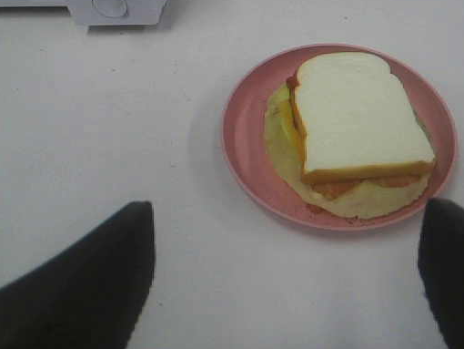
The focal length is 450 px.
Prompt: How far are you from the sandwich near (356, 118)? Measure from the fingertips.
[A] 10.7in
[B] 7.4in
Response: [A] 10.7in

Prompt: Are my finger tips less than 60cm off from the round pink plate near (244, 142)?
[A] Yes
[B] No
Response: [A] Yes

